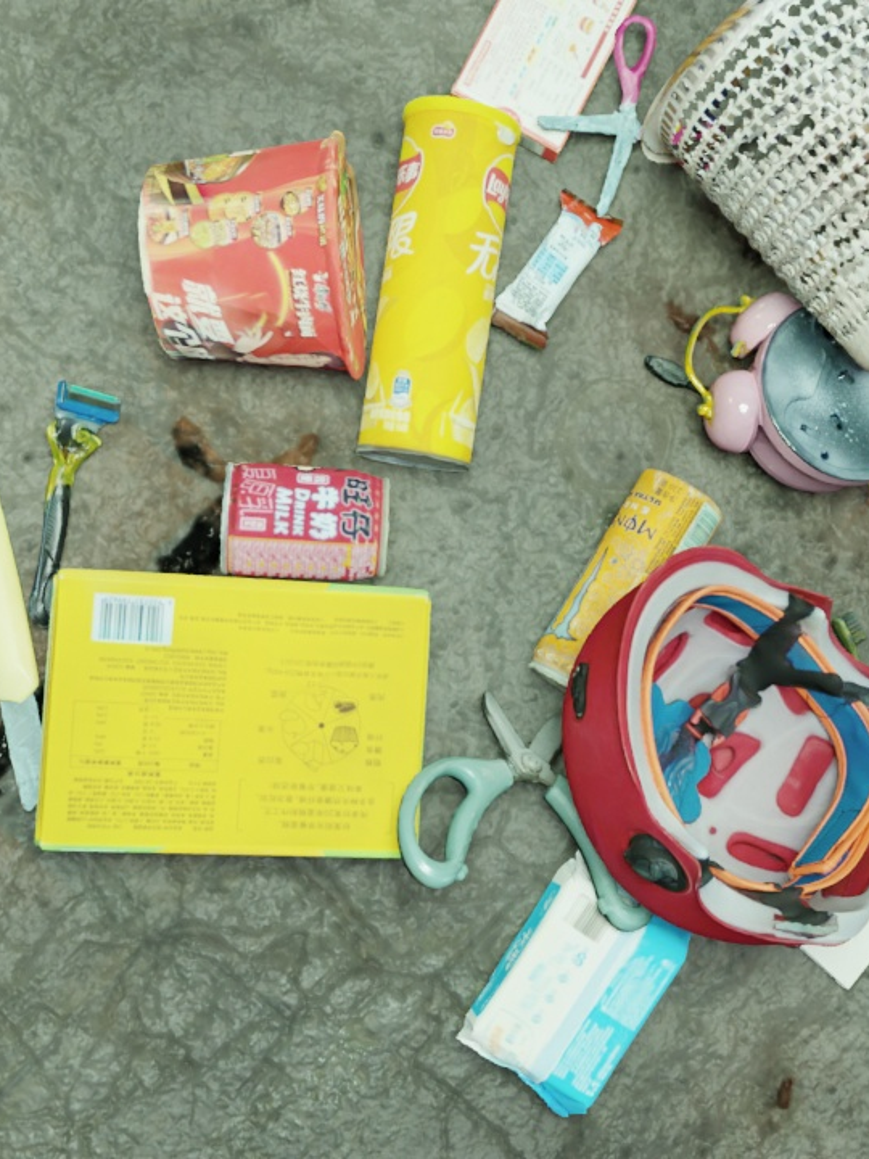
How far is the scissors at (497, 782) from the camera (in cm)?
86.2
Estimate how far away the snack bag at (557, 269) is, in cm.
92.4
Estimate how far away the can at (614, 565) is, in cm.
91.1
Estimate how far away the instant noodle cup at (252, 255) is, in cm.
83.9
